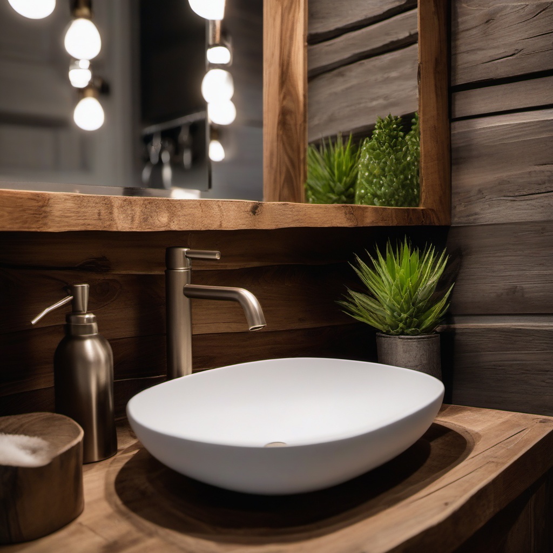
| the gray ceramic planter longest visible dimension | 9.4 cm |
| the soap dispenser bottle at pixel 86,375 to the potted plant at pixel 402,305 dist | 48.7 cm |
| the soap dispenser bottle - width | 6.8 cm |
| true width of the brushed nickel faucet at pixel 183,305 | 16.4 cm |
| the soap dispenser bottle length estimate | 20.5 cm |
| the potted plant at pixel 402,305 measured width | 15.3 cm |
